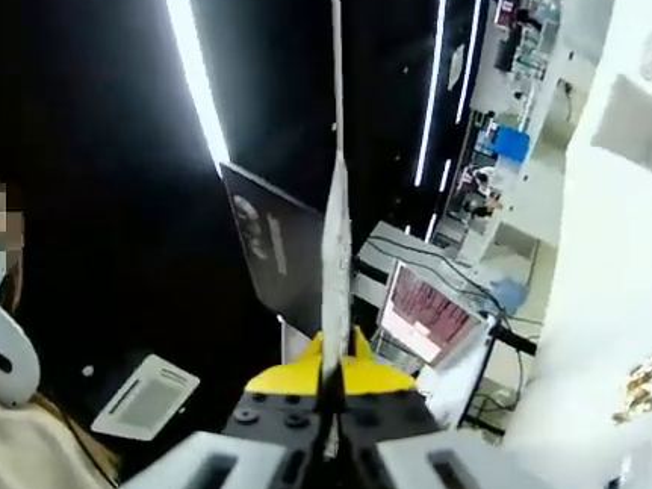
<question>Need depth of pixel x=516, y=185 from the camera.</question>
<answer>Its depth is about 2.41 metres.</answer>
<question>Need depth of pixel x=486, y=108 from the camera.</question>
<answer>Its depth is about 4.91 metres.</answer>
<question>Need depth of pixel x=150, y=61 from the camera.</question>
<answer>Its depth is about 1.34 metres.</answer>
